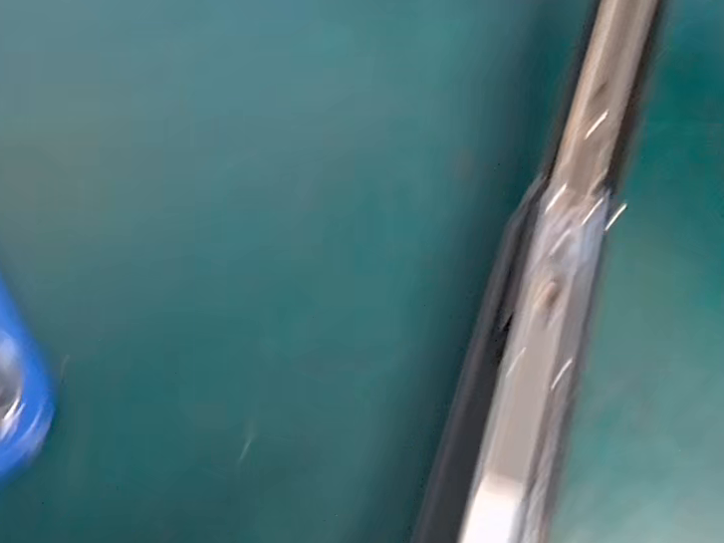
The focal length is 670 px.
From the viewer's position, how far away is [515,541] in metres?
0.165

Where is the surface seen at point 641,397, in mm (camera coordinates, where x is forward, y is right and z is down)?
(201, 87, 37)

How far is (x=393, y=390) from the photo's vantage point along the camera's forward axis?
0.193 m

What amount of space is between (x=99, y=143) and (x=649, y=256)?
0.179 meters

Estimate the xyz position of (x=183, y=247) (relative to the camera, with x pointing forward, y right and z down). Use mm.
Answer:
(201, -51, -6)

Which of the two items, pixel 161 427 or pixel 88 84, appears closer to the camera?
pixel 161 427

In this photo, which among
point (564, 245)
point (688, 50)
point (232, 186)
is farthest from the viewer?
point (688, 50)

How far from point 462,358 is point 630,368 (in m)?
0.054

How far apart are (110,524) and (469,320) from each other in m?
0.111

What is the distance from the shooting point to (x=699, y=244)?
0.733 feet

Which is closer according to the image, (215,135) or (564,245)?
(564,245)

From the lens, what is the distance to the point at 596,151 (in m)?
0.184

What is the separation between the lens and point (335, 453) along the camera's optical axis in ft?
0.607

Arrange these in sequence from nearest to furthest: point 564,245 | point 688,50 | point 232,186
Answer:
point 564,245 < point 232,186 < point 688,50

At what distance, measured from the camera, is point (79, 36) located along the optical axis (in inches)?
8.72

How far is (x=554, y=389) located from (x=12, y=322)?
5.64 inches

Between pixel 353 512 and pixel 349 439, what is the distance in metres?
0.018

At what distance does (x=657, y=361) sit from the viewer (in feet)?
0.676

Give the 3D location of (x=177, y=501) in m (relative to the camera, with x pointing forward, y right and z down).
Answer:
(0.177, -0.047, 0.056)

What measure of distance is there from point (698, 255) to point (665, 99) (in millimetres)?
59

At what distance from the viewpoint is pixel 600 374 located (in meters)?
0.202

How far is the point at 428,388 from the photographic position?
19.5 cm
